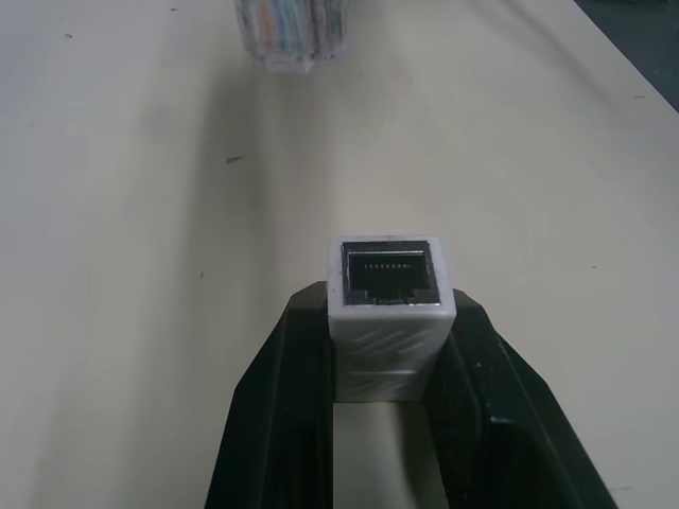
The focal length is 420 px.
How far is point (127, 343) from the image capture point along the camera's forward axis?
0.100 metres

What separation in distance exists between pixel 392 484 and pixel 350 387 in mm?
20

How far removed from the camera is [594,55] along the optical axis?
0.604 feet

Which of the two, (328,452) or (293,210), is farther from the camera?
(293,210)

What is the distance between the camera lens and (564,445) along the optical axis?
58mm

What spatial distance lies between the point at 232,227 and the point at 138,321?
0.037 metres

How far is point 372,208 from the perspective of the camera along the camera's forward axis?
0.129 metres

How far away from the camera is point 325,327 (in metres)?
0.072

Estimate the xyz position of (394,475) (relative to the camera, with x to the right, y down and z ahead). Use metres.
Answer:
(0.010, 0.044, 0.082)

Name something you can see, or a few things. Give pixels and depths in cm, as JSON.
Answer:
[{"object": "white coupler", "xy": [389, 309], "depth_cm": 6.8}]

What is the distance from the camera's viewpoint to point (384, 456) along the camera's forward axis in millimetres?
84

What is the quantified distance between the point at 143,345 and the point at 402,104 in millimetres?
123

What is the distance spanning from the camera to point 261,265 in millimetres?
115

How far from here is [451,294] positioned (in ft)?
0.232

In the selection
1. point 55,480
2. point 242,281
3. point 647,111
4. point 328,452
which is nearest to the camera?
point 328,452

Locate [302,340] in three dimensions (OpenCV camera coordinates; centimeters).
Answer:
(-0.7, 1.4, 6.9)

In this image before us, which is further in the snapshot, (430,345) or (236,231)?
(236,231)
